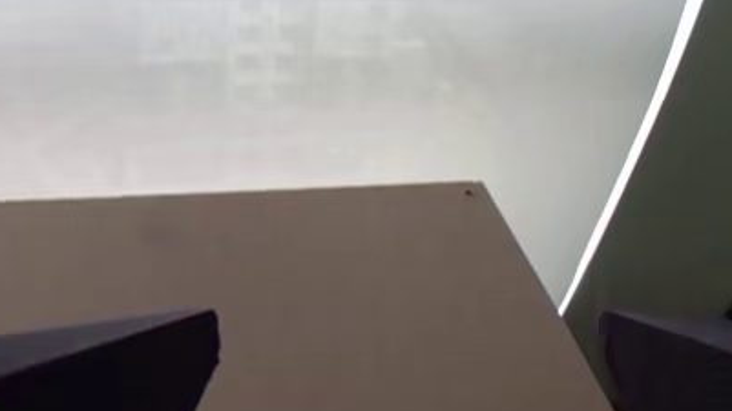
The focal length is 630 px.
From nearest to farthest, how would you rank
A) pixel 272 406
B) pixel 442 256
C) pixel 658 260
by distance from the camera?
pixel 272 406 < pixel 442 256 < pixel 658 260

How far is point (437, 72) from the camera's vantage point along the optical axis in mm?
629

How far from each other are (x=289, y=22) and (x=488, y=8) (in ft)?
0.65

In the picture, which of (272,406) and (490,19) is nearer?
(272,406)

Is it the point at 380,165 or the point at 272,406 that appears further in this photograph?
the point at 380,165

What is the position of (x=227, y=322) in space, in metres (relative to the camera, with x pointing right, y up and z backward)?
(-0.102, -0.086, -0.448)

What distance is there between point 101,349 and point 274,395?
1.155 ft

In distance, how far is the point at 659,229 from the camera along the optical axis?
91.1cm

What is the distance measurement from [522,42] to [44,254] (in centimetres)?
50.7

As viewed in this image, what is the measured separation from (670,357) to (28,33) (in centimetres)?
55.1

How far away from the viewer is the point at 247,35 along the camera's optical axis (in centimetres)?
54.8

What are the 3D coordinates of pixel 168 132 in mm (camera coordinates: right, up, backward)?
(-193, 69, -588)

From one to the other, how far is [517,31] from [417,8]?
0.12 meters

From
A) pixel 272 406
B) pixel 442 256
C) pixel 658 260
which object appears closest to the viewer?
pixel 272 406

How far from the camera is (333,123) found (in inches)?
25.01

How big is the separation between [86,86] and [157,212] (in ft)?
0.45

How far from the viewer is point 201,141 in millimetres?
605

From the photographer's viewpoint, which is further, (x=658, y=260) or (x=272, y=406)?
(x=658, y=260)

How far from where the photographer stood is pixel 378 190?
588 mm

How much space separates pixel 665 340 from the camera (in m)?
0.08

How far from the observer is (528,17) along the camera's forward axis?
0.61 metres

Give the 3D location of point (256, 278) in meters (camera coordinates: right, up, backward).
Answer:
(-0.086, -0.057, -0.485)

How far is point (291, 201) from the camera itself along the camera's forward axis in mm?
560
